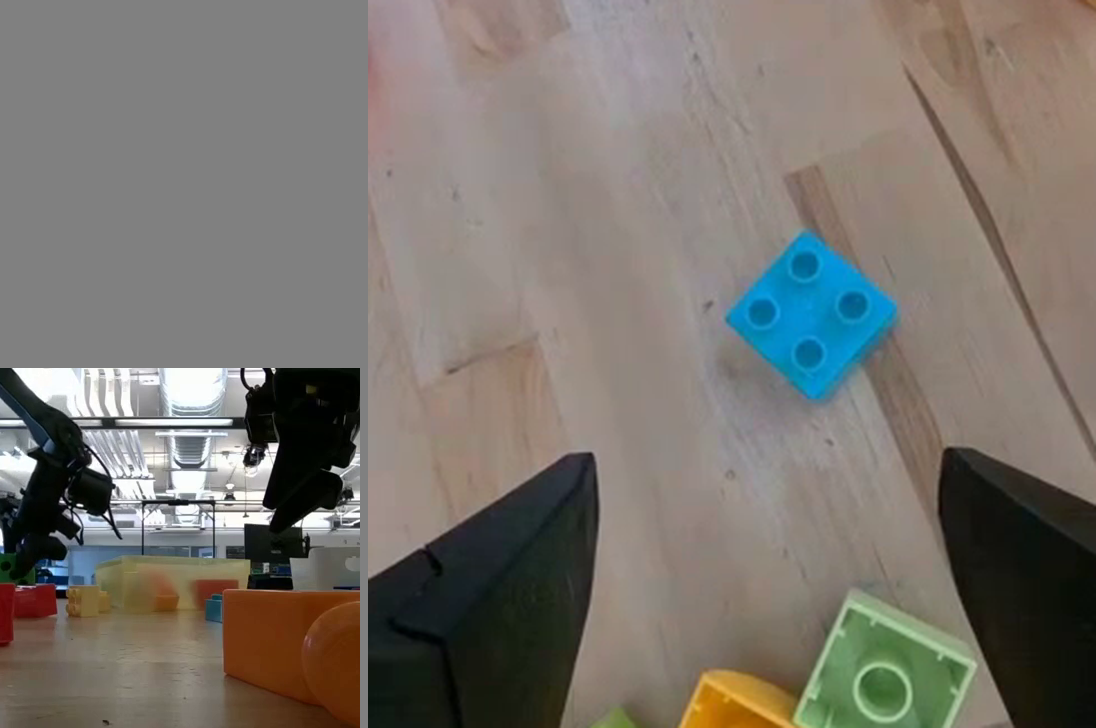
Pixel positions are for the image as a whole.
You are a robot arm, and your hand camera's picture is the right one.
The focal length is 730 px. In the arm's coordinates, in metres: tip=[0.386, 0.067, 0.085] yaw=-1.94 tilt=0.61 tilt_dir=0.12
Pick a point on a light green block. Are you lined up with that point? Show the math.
Light green block: pixel (886, 684)
Spot straight below the gripper: (858, 493)
Gap right in the image ≈ 0.007 m
Gap up in the image ≈ -0.043 m
Image right, in the arm's axes = (cos(yaw), sin(yaw)) = (cos(-1.94), sin(-1.94)) = (-0.361, -0.933)
Image up, in the arm's axes = (-sin(yaw), cos(yaw)) = (0.933, -0.361)
Move = gap right × image right + gap up × image up = 0.007 × (-0.361, -0.933) + (-0.043) × (0.933, -0.361) = (-0.043, 0.009) m
Target = tip + move = (0.386, 0.067) + (-0.043, 0.009) = (0.343, 0.076) m
Distance to move = √((-0.043)² + 0.009²) = 0.044 m
Lined up (within 0.02 m)? 0.044 ≥ 0.02, so no
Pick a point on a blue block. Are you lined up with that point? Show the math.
Blue block: pixel (808, 312)
Spot straight below the gripper: (858, 493)
Gap right in the image ≈ -0.009 m
Gap up in the image ≈ 0.046 m
Image right, in the arm's axes = (cos(yaw), sin(yaw)) = (cos(-1.94), sin(-1.94)) = (-0.361, -0.933)
Image up, in the arm's axes = (-sin(yaw), cos(yaw)) = (0.933, -0.361)
Move = gap right × image right + gap up × image up = -0.009 × (-0.361, -0.933) + 0.046 × (0.933, -0.361) = (0.046, -0.008) m
Target = tip + move = (0.386, 0.067) + (0.046, -0.008) = (0.432, 0.059) m
Distance to move = √(0.046² + (-0.008)²) = 0.047 m
Lined up (within 0.02 m)? 0.047 ≥ 0.02, so no
